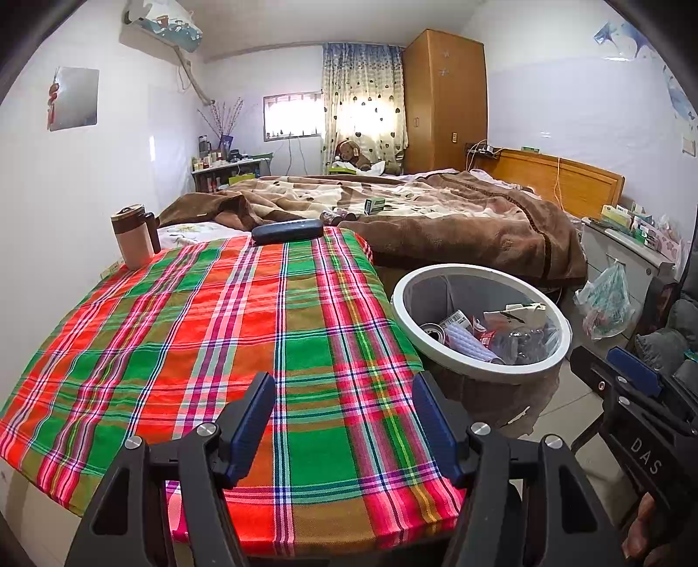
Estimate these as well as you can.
If you stretched a string from the tumbler at <131, 240> straight to the brown blanket at <436, 218>, how long would it be in centimeters? Leave out the unit.
83.2
If you stretched a string from the dark case at <288, 230> straight to the white-rimmed trash bin at <563, 349>, how long would it be in centimeters? Leave out the unit.
49.4
If you stretched a string from the plaid-covered table at <244, 332> straight to the can at <334, 216>, how long would it be in centimeters? Leave out the unit.
66.9
If you stretched a string from the green box at <374, 204> straight to the spot at <216, 123>, how long would it be in centimeters? Leave out the unit.
240.9
If you stretched a string from the spot at <205, 169> straight to the spot at <494, 111>, how long would it be in centimeters? Leave out the unit.
262.7
